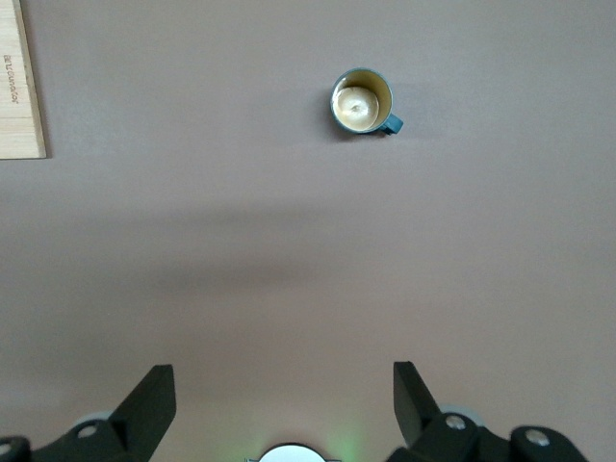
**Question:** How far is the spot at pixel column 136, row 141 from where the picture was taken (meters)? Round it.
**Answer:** 0.60 m, roughly.

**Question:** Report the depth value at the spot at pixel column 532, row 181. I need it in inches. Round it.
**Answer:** 23 in from the camera.

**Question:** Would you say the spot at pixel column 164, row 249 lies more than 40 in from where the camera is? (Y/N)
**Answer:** N

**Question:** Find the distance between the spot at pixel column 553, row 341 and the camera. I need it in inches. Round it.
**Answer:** Roughly 26 in.

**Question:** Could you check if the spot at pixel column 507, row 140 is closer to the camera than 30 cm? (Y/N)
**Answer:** N

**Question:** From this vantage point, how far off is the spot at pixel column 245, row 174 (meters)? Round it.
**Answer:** I'd estimate 0.61 m.

